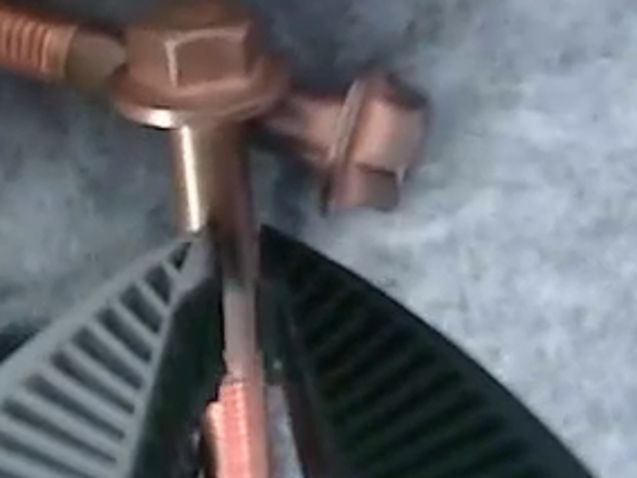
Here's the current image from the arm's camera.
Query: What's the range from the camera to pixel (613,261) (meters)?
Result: about 0.134 meters
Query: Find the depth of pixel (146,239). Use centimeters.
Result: about 14.1 centimeters
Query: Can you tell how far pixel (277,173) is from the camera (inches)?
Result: about 5.3 inches
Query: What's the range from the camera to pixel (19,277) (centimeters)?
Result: about 14.7 centimeters
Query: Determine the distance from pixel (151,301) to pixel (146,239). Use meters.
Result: about 0.032 meters
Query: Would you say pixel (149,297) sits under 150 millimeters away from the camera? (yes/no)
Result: yes
